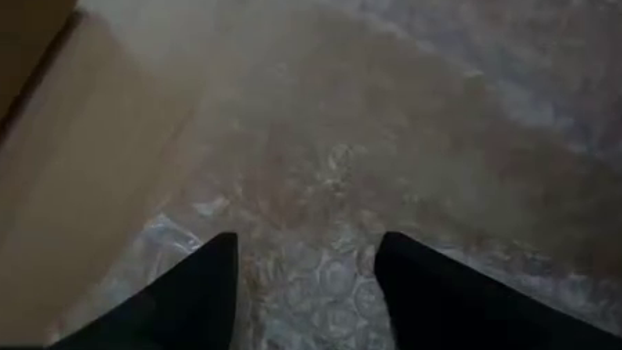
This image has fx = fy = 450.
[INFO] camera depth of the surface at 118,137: 14.0 centimetres
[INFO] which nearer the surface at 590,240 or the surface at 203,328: the surface at 203,328
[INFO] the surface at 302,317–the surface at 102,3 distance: 14.1 centimetres
